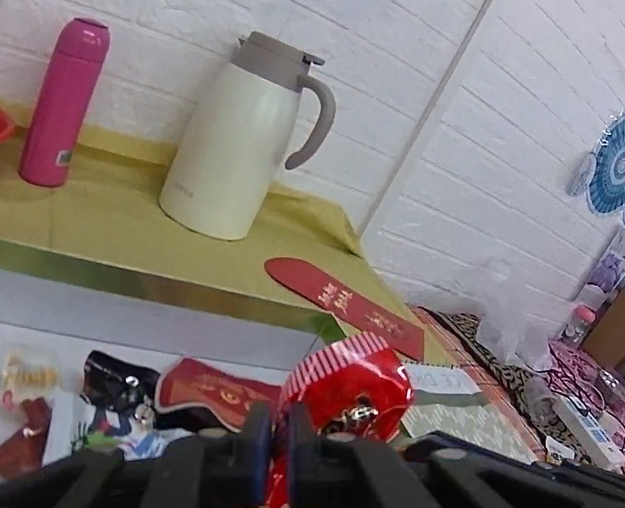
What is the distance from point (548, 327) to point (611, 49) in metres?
0.828

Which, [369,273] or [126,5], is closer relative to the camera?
[126,5]

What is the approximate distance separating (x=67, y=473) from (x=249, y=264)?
54.5 centimetres

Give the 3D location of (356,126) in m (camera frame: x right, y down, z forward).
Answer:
(0.070, -0.205, 0.792)

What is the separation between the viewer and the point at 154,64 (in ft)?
2.004

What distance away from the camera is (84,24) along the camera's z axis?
48.1 centimetres

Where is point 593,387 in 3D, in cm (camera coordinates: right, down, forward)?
(73.2, 33.3, 112.9)

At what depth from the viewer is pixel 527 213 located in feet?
3.546

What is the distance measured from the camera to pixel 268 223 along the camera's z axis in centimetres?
77.6

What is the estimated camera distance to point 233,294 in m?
0.377

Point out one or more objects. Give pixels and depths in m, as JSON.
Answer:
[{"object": "cream jug", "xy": [242, 136], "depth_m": 0.595}, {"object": "red snack packet", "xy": [347, 393], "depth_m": 0.159}, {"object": "pink flask", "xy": [64, 102], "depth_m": 0.505}]

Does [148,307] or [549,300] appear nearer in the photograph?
[148,307]

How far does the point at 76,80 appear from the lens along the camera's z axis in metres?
0.499

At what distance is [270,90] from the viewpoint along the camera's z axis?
584 mm

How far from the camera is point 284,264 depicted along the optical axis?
0.664m

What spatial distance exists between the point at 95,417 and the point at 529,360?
3.203ft

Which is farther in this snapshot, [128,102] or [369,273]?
[369,273]

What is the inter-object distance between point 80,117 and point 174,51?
0.160m
